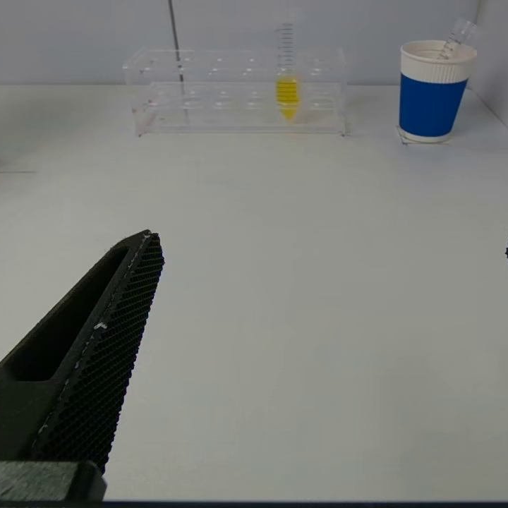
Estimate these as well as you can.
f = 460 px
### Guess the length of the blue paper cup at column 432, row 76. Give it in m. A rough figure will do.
0.11 metres.

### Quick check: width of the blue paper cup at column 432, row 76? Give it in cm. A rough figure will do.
6 centimetres.

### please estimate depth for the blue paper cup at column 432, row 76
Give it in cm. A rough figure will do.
45 centimetres.

